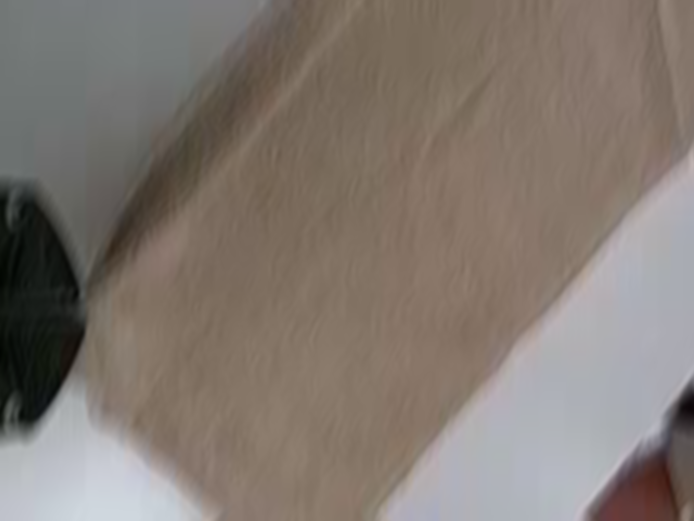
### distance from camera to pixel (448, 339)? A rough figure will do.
417 mm

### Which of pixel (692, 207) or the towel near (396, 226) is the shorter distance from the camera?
the towel near (396, 226)

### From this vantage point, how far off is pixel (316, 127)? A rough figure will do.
333 mm

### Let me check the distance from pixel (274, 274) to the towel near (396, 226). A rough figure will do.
74 mm

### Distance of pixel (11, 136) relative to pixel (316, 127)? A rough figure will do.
136 mm

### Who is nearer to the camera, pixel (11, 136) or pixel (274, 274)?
pixel (11, 136)

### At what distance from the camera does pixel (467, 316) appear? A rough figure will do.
422 mm

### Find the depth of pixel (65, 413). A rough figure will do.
292 mm

